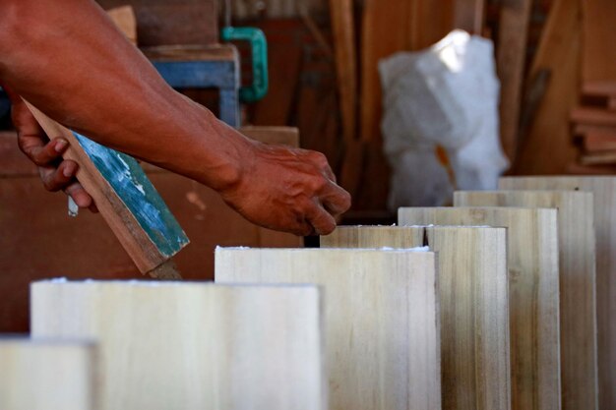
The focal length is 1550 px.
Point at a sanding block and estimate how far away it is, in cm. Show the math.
Location: (124, 201)
Endpoints: (26, 102), (179, 277)
Span in pixels = √((179 − 26)² + (277 − 102)²) = 232 px
Physical span ≈ 27.1 cm
Distance from the camera = focal length × physical span ÷ span in pixels = 1550 × 27.1 ÷ 232 = 181.1 cm
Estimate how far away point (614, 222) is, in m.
2.222
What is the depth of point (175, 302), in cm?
133.8
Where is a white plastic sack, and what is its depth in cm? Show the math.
Location: (442, 121)
Endpoints: (432, 205), (452, 32)
Span in pixels = √((452 − 432)² + (205 − 32)²) = 174 px
Physical span ≈ 46.1 cm
Distance from the camera = focal length × physical span ÷ span in pixels = 1550 × 46.1 ÷ 174 = 410.7 cm
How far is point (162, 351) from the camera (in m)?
1.353
